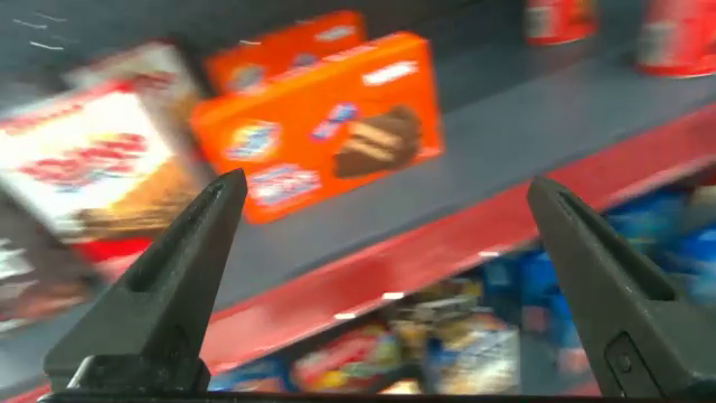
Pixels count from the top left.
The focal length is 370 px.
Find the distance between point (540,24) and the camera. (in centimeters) Somewhere near 43.8 cm.
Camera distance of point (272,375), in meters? The depth is 0.562 m.
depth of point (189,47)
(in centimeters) 42.5 cm, roughly.
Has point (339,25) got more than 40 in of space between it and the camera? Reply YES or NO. NO.
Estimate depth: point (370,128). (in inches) 11.5 in or so.
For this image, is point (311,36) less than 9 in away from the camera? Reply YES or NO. NO.
